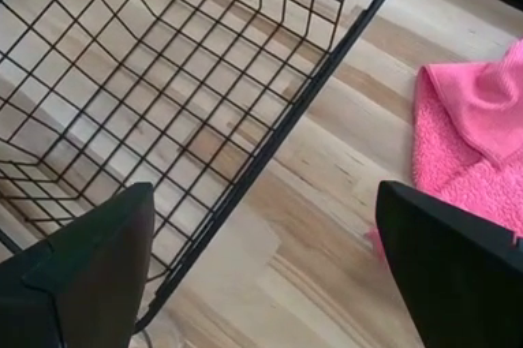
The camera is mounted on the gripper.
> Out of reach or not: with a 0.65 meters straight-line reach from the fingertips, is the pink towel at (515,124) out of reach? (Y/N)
N
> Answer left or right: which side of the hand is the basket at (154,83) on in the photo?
Left
